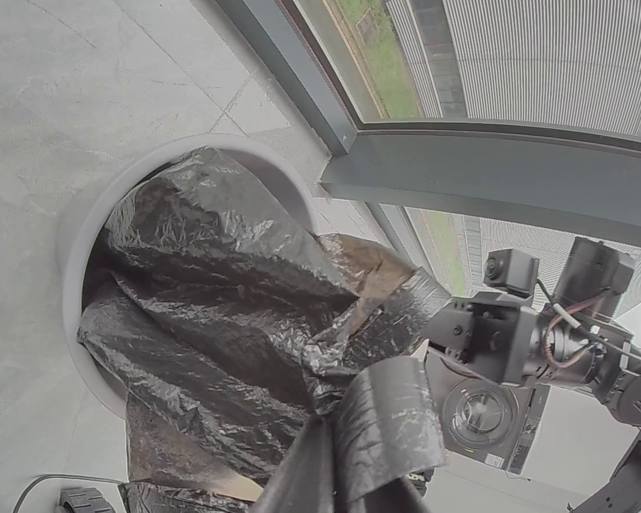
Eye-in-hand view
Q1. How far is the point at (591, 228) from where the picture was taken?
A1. approx. 14.4 inches

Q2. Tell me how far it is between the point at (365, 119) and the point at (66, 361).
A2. approx. 27.5 inches

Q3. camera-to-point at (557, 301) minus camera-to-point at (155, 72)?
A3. approx. -5.3 inches

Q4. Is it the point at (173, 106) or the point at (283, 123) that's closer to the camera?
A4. the point at (173, 106)

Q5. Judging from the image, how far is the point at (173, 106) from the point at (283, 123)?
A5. approx. 8.7 inches

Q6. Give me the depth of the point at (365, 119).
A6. approx. 24.8 inches

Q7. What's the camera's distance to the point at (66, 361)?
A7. approx. 12.1 inches

